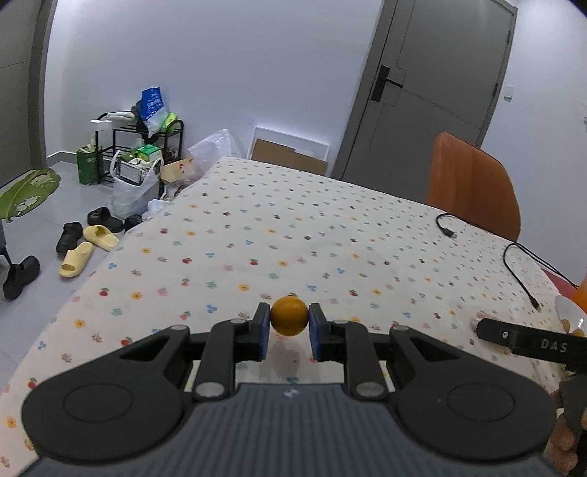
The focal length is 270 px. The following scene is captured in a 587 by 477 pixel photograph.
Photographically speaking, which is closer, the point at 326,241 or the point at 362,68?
the point at 326,241

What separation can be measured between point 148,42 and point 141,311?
6.342ft

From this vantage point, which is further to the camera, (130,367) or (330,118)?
(330,118)

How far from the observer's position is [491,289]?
291 mm

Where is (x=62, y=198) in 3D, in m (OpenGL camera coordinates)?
(-1.592, 0.326, -1.383)

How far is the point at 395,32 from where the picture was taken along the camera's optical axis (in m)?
1.119

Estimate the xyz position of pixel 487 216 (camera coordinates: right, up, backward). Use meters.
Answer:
(0.578, 0.084, -0.647)

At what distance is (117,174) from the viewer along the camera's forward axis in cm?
134.1

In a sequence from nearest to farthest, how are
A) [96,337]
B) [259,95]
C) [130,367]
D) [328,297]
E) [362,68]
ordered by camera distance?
[130,367], [96,337], [328,297], [362,68], [259,95]

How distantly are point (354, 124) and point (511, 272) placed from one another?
1347 millimetres

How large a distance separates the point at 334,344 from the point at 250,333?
34 mm

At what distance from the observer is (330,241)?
290 mm

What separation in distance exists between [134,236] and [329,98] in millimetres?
1510

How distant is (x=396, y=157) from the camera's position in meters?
1.537

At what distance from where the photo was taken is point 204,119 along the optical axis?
1532 millimetres

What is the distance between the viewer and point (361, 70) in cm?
129.5

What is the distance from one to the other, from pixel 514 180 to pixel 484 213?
798 mm

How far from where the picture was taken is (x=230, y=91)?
1.427 metres

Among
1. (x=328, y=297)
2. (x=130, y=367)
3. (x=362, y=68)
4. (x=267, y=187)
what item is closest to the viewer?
(x=130, y=367)

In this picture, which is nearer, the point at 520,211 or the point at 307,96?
the point at 520,211

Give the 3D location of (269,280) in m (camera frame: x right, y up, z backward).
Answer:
(-0.018, -0.028, -0.219)

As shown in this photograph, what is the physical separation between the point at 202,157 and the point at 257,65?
0.637 metres

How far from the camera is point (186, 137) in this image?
1.594 m
